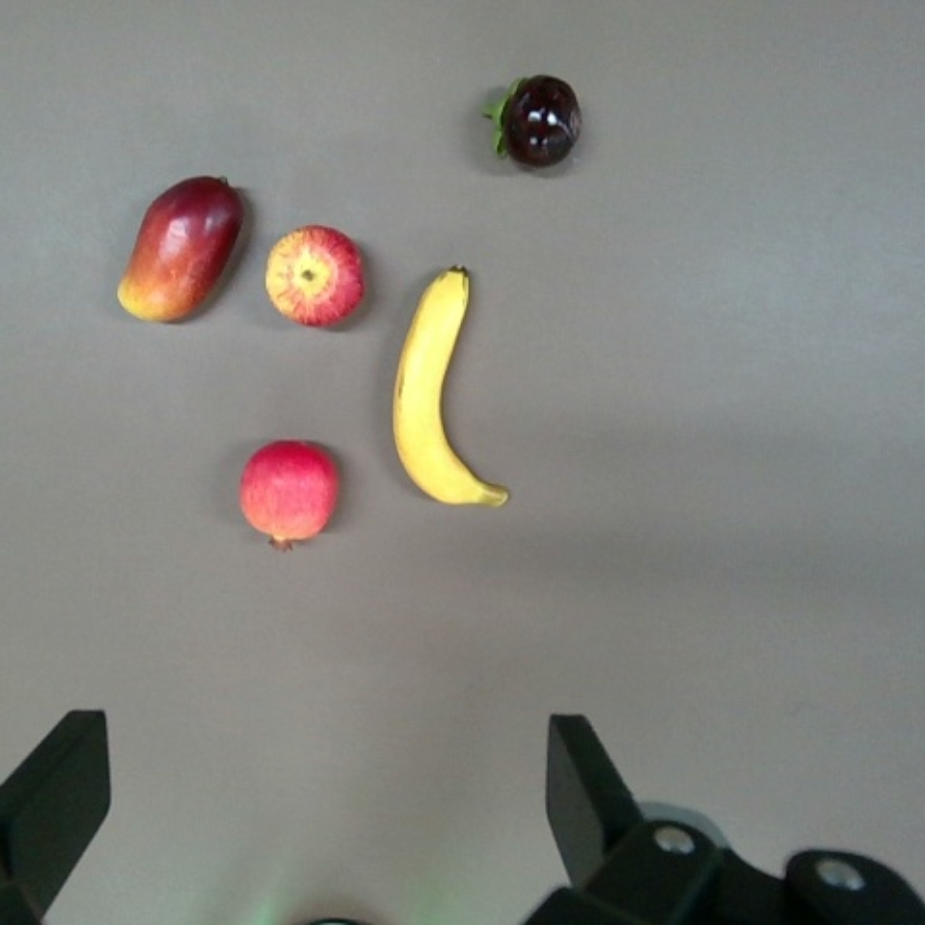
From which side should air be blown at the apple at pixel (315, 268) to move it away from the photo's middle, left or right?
right
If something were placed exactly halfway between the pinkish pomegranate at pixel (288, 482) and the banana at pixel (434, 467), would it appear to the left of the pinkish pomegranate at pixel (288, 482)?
no
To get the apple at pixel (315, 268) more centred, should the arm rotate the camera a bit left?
yes
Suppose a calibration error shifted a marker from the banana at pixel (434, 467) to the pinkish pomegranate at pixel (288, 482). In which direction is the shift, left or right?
left
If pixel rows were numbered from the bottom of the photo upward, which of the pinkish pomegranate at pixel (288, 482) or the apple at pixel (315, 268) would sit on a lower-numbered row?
the pinkish pomegranate
